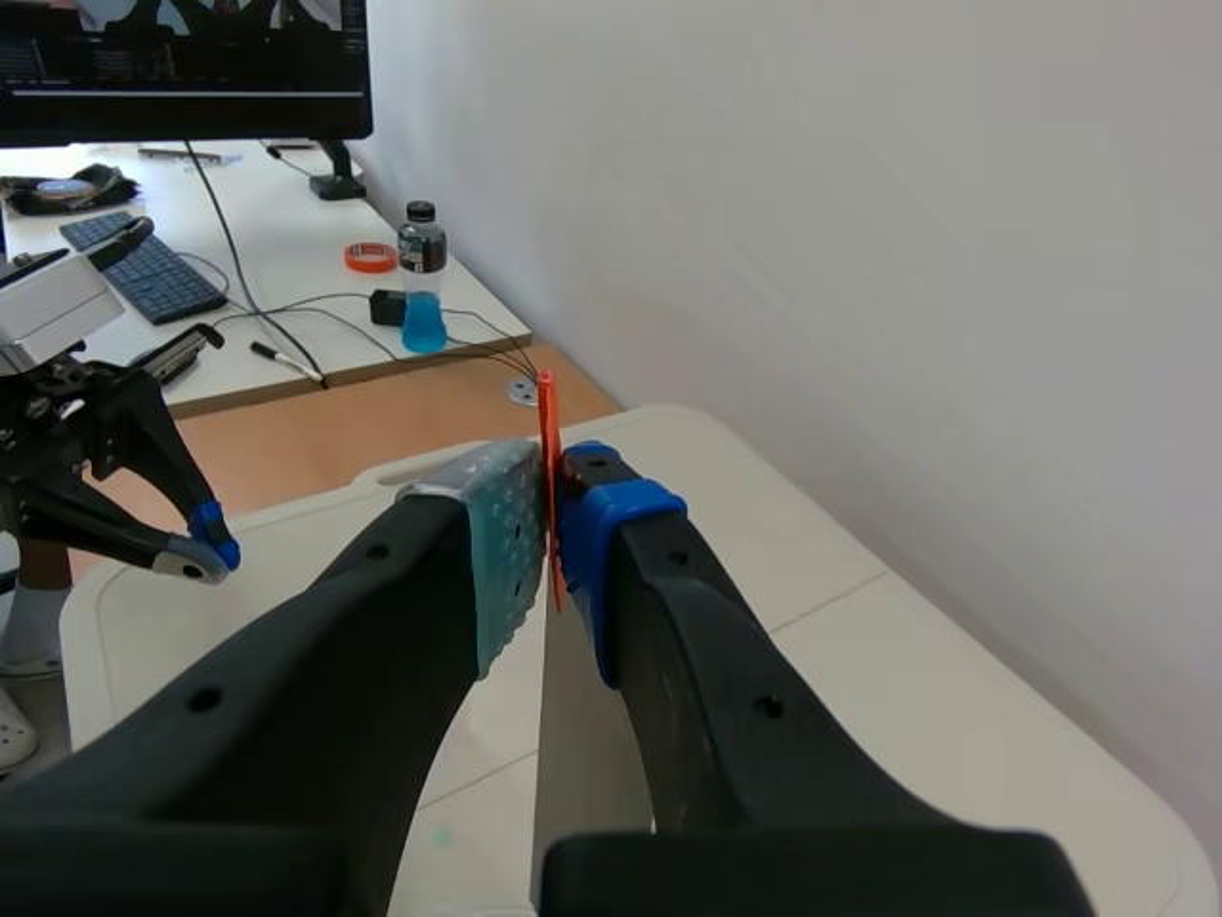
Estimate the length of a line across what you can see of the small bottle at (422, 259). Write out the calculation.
Actual size ≈ 22.8 cm
Edge pixels: (422, 201), (424, 352)
Apparent size = √((424 - 422)² + (352 - 201)²) = 151 px
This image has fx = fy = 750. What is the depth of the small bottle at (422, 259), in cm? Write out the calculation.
Depth = focal length × actual size / apparent size = 750 × 22.8 / 151 = 113.2 cm
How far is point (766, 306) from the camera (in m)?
0.831
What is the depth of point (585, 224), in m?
1.076
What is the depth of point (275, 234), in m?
1.408
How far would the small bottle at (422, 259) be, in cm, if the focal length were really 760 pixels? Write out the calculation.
Depth = focal length × actual size / apparent size = 760 × 22.8 / 151 = 114.8 cm
